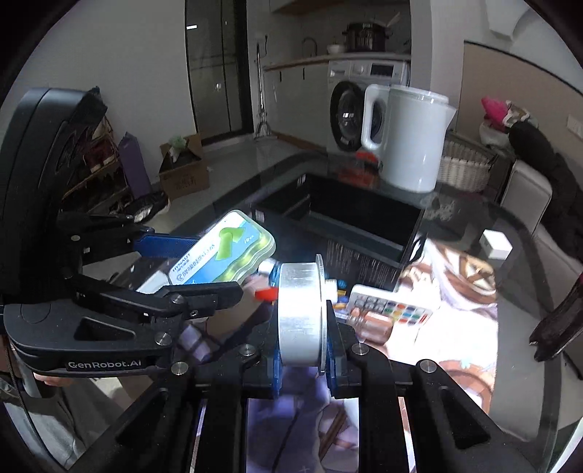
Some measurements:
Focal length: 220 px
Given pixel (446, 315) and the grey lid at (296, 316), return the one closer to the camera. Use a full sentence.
For pixel (446, 315) versus the grey lid at (296, 316), closer to the camera is the grey lid at (296, 316).
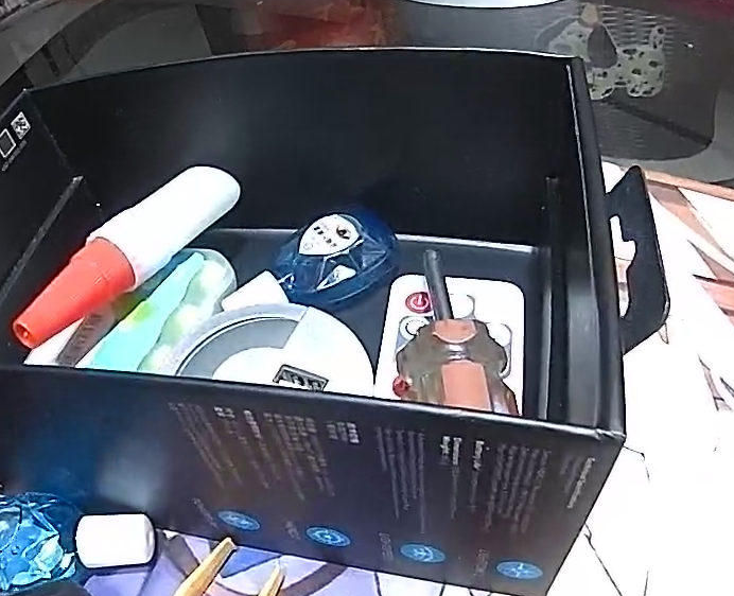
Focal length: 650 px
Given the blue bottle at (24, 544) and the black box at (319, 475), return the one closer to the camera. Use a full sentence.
For the blue bottle at (24, 544) versus the black box at (319, 475), closer to the camera is the black box.
